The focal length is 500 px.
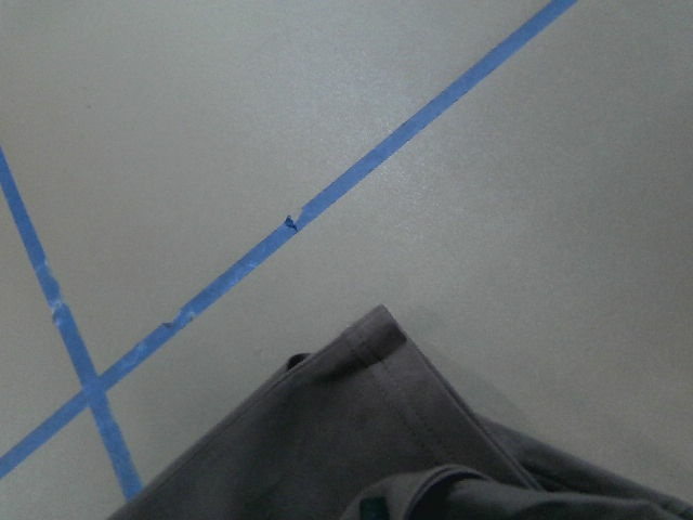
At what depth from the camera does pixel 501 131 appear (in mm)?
237

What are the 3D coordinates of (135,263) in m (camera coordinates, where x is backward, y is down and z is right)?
(-0.275, 0.003, -0.116)

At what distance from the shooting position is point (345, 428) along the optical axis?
203 millimetres

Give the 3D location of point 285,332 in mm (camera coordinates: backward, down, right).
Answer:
(-230, 34, -29)

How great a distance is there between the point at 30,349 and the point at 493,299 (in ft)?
0.804

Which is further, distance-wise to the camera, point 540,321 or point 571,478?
point 540,321

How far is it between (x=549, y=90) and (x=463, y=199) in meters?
0.069

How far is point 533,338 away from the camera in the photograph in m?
0.196

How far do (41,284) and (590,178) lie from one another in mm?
297

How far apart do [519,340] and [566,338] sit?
0.69 inches

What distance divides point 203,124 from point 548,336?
22.7 cm

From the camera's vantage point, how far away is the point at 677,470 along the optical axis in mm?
165

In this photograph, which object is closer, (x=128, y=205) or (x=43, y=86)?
(x=128, y=205)

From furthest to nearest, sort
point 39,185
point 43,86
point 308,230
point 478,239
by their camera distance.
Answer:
point 43,86
point 39,185
point 308,230
point 478,239

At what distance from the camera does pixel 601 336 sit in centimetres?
18.9

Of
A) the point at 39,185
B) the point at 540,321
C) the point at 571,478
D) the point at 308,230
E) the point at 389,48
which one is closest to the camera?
the point at 571,478

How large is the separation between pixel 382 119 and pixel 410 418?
15.0cm

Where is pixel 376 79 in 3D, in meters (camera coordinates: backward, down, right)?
(-0.275, -0.098, 0.016)

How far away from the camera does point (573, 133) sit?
22.7cm

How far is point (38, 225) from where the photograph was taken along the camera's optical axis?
31.2 centimetres

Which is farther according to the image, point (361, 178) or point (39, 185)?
point (39, 185)

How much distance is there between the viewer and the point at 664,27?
9.23 inches

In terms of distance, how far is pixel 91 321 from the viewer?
0.268 m
